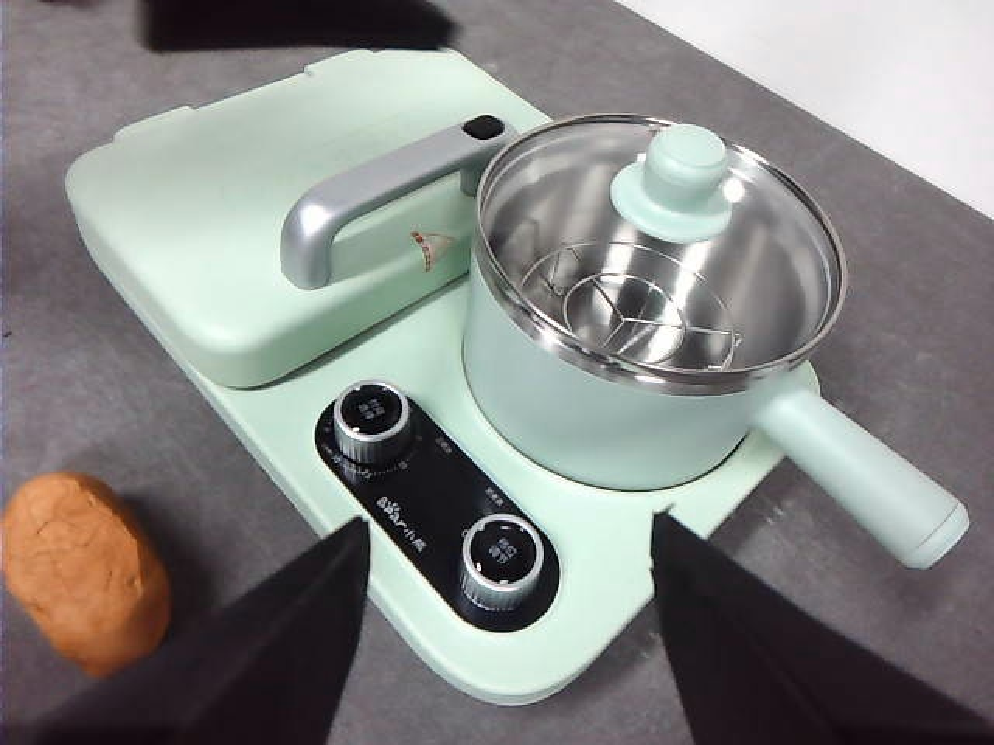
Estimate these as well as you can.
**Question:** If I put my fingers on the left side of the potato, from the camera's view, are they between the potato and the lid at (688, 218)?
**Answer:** No.

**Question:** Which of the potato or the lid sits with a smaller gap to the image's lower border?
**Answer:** The potato.

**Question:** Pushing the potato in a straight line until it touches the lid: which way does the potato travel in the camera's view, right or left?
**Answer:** Right.

